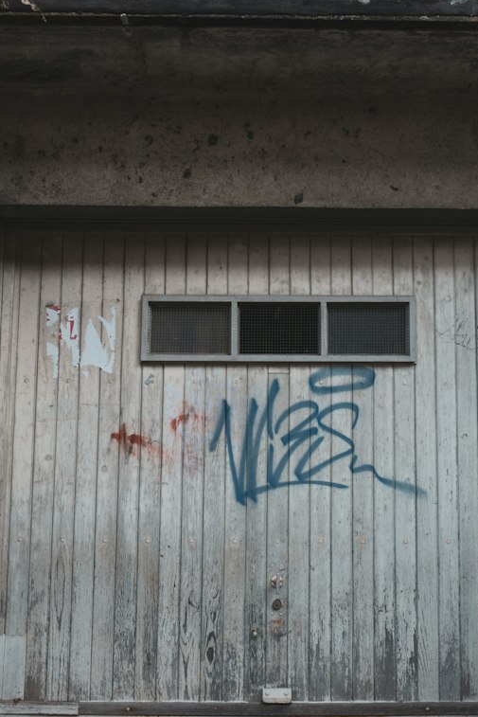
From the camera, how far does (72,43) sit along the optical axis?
3893mm

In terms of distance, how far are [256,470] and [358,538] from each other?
63cm

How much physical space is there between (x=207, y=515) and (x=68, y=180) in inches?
73.5

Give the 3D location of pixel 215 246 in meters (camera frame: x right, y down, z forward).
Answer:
(-0.13, -0.61, 4.75)

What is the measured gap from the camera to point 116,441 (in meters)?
4.72

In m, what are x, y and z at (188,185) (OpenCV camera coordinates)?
(-0.25, -0.88, 4.41)

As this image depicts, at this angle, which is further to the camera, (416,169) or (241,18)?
(416,169)

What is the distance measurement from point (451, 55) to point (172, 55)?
129 centimetres

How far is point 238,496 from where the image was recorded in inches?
185

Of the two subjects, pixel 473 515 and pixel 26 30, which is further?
pixel 473 515

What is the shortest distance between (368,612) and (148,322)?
6.17ft

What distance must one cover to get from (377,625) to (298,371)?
1354 mm

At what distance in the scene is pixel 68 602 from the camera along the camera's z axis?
15.4ft

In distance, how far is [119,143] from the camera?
174 inches

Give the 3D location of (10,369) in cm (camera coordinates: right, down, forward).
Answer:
(-120, 5, 473)

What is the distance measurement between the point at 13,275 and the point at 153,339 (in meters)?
0.83

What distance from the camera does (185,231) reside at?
474 cm

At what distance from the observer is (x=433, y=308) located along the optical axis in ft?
15.4

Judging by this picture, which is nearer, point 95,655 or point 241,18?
point 241,18

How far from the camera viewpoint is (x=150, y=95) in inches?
173

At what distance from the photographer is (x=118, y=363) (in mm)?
4724
